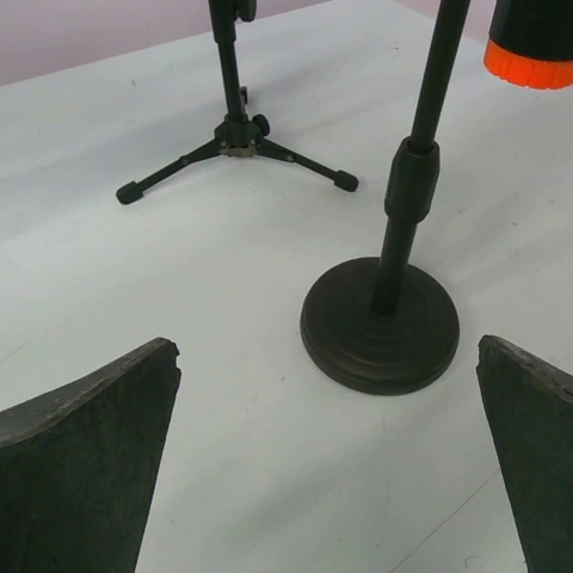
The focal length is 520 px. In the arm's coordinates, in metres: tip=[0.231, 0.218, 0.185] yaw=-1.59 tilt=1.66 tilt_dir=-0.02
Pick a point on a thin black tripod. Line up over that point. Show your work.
Thin black tripod: at (241, 134)
Going straight down, the gripper lands at: (329, 546)
Offset right in the image: about -0.081 m
Offset up in the image: about 0.347 m
Image right, in the arm's axes = (cos(yaw), sin(yaw)) = (cos(-1.59), sin(-1.59)) = (-0.019, -1.000)
Image up, in the arm's axes = (-sin(yaw), cos(yaw)) = (1.000, -0.019)
Move = offset right * image right + offset up * image up = -0.081 * (-0.019, -1.000) + 0.347 * (1.000, -0.019) = (0.349, 0.074) m
Target = tip + move = (0.231, 0.218) + (0.349, 0.074) = (0.580, 0.292) m
Length of the move = sqrt(0.349^2 + 0.074^2) = 0.357 m
Lined up before moving (within 0.02 m)? 0.357 >= 0.02, so no
